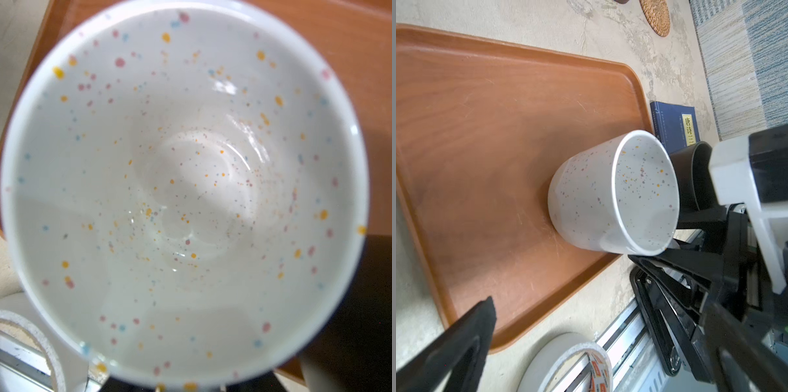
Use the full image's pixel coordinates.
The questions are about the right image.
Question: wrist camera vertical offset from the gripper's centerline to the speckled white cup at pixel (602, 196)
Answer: 18 mm up

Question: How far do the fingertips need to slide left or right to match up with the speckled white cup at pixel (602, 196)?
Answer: 4 mm right

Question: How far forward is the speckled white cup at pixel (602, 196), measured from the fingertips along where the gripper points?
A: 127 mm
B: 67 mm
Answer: B

